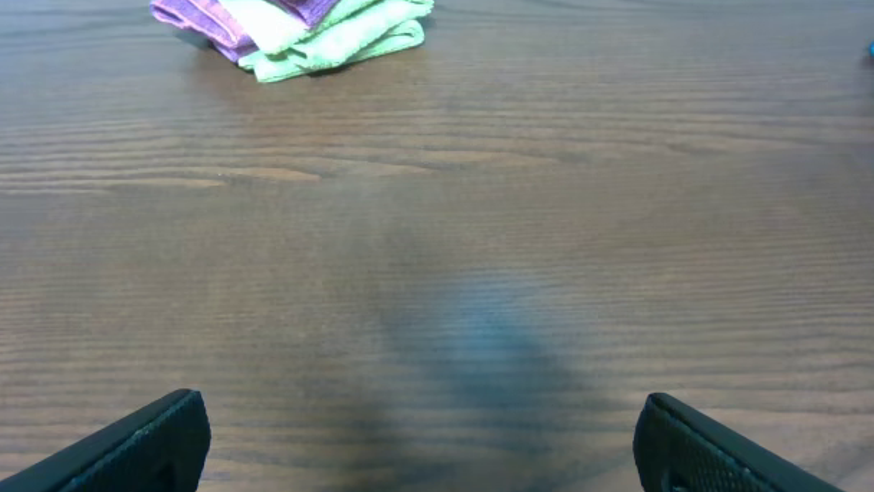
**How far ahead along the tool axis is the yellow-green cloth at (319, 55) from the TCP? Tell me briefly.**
Estimated 13.1 inches.

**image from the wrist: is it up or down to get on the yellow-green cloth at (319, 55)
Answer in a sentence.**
Go up to aim at the yellow-green cloth at (319, 55).

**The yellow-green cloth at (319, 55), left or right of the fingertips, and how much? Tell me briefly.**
About 3.1 inches to the left, I think.

